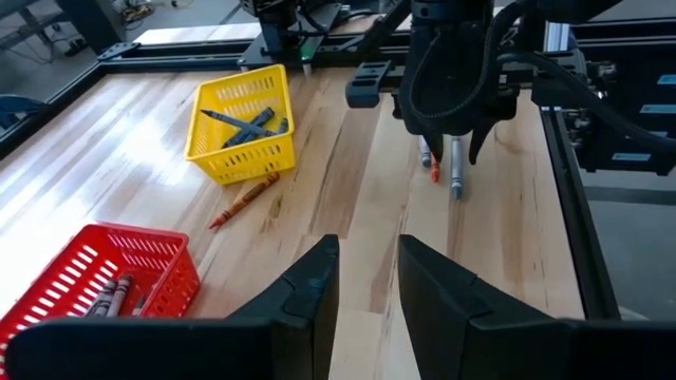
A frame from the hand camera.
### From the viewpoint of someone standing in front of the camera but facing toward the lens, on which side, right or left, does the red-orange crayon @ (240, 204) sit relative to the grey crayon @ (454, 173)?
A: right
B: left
A

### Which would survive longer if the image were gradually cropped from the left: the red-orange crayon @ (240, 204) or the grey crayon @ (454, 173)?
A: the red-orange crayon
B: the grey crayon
B

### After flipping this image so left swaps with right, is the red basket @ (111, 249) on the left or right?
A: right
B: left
A

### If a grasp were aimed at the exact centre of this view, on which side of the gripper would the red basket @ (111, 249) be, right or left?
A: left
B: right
A

